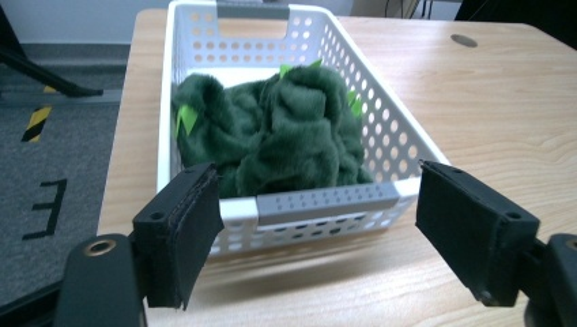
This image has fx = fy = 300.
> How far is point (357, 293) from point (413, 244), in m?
0.065 m
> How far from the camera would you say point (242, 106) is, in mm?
261 mm
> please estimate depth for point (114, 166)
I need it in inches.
9.5 in
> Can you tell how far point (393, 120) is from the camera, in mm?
230 mm
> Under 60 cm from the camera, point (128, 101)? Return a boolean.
True
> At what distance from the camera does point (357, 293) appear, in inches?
7.9 in
